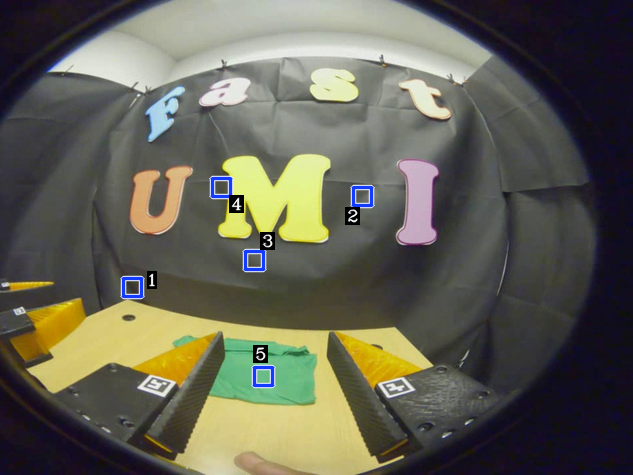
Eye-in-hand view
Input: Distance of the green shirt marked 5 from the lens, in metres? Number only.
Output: 0.396
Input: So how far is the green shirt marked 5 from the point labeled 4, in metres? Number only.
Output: 0.653
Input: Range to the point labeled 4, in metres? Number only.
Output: 0.634
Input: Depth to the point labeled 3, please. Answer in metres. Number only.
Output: 0.620
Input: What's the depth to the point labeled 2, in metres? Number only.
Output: 0.636
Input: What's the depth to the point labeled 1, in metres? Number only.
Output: 0.603
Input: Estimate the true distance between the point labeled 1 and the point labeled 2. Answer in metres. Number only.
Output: 0.978
